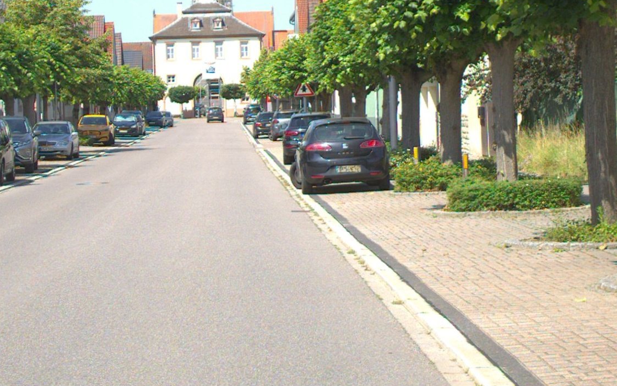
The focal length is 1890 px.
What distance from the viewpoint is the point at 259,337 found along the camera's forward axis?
1321 cm

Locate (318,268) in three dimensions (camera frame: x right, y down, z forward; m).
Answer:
(0.10, 0.75, 18.90)

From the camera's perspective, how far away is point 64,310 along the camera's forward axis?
1484cm

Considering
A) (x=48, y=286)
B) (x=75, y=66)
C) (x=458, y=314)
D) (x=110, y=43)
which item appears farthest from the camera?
(x=110, y=43)

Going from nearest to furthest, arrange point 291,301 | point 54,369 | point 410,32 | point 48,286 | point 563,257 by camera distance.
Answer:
point 54,369 < point 291,301 < point 48,286 < point 563,257 < point 410,32

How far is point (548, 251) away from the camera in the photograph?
19.3m

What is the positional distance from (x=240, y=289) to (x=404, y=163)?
78.8 feet

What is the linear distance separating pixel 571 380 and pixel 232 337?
3103mm

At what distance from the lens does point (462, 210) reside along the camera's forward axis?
26.8 metres

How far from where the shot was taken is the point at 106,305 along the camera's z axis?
15.3m

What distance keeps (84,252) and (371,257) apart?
10.5ft

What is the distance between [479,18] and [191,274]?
945 centimetres

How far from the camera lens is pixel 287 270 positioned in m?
18.5

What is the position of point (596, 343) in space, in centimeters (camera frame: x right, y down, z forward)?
(183, 95, 1211)

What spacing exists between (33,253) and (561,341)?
997cm

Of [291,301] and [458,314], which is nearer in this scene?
[458,314]

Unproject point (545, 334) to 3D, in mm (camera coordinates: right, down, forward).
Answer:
(1596, 943, 12802)

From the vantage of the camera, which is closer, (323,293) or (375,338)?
(375,338)

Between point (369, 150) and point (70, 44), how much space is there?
38590mm

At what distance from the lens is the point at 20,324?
13839 mm

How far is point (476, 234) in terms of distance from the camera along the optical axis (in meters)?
22.7

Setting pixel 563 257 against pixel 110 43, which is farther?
pixel 110 43

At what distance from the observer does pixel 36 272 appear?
60.3 feet
